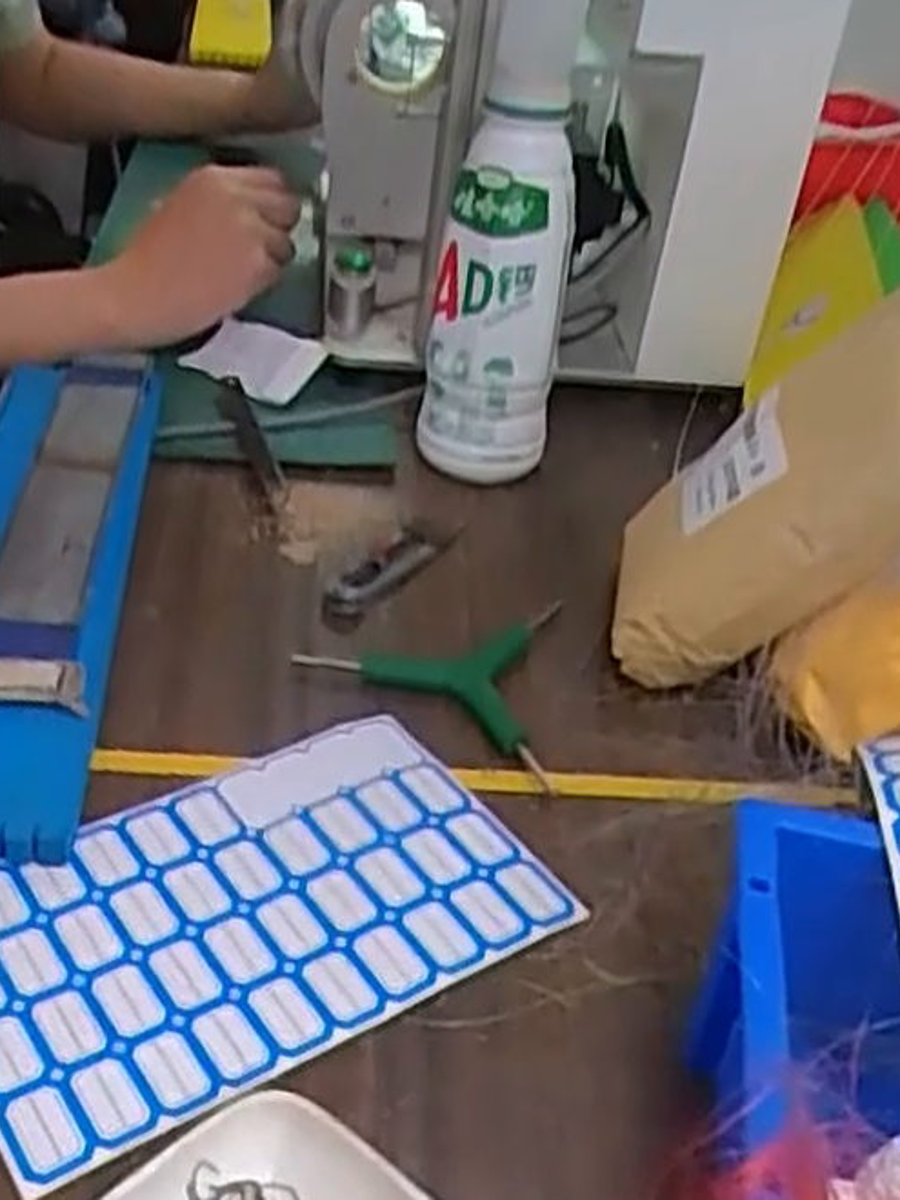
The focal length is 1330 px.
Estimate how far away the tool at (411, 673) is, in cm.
55.0
